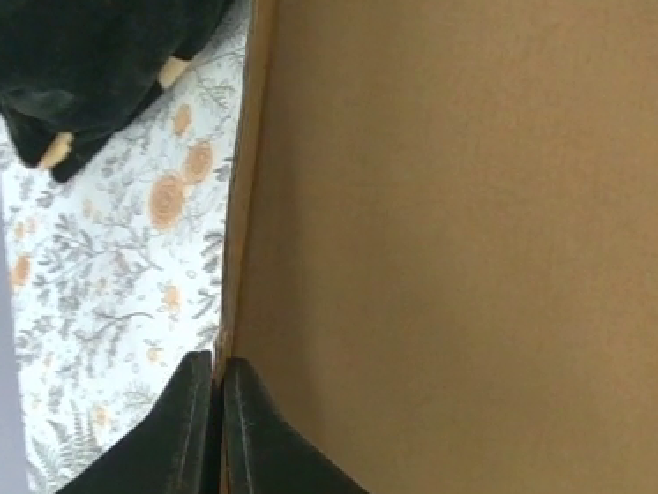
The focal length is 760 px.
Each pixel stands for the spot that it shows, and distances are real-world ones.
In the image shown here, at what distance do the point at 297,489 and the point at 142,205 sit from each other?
0.463 m

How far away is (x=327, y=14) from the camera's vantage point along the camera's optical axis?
0.206 metres

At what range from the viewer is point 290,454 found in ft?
0.310

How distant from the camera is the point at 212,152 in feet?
1.560

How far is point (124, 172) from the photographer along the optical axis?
0.545 m

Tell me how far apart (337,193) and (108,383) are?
0.377m

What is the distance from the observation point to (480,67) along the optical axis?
21.7 cm

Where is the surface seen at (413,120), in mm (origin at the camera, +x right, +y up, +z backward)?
(22, 34, -211)

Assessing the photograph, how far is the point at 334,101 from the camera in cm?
20.5

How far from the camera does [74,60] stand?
1.453 ft

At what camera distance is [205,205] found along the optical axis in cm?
47.3

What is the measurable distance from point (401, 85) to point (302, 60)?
0.091 ft

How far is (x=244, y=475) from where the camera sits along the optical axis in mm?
86

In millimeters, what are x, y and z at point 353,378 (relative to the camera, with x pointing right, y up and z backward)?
(6, -34, -196)

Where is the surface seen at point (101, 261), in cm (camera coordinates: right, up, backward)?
(-17.2, -1.1, -55.4)
